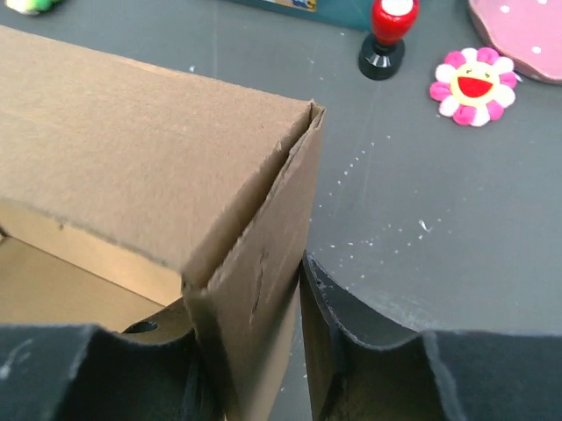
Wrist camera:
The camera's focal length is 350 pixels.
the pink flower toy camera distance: 30.1 cm
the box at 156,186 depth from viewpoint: 7.3 cm
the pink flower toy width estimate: 6.5 cm
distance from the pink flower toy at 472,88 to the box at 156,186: 31.8 cm
